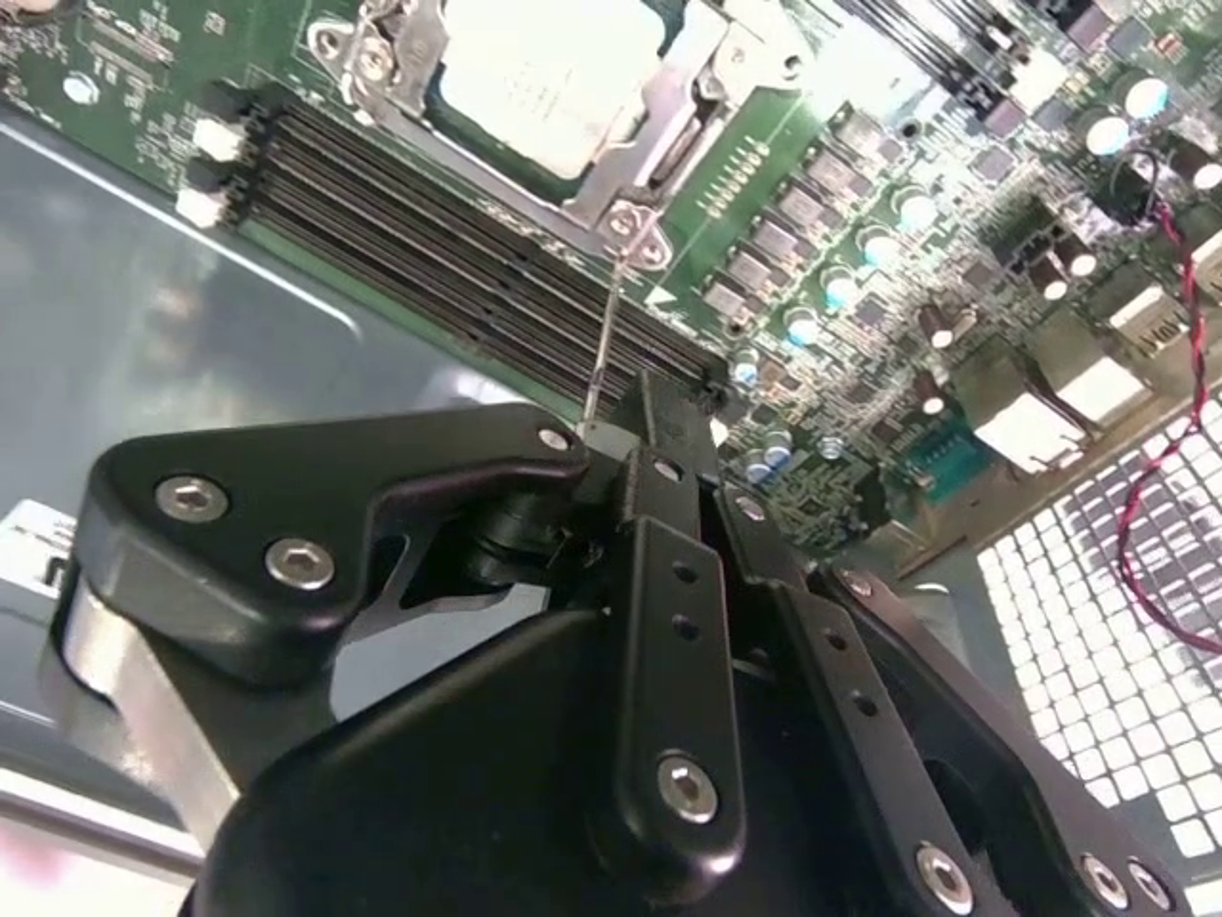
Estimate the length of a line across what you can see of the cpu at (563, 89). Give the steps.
Physical size ~ 4.7 cm
Opposite edges: (440, 89), (640, 89)
Size in the image = 640 - 440 = 200 px
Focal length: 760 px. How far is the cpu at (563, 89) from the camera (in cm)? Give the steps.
Depth = focal length * physical size / size in the image = 760 * 4.7 / 200 = 17.9 cm
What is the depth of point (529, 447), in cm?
10.9
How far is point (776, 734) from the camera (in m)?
0.086
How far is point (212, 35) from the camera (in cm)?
18.4
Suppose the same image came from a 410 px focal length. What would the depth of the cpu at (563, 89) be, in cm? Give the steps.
Depth = focal length * physical size / size in the image = 410 * 4.7 / 200 = 9.6 cm
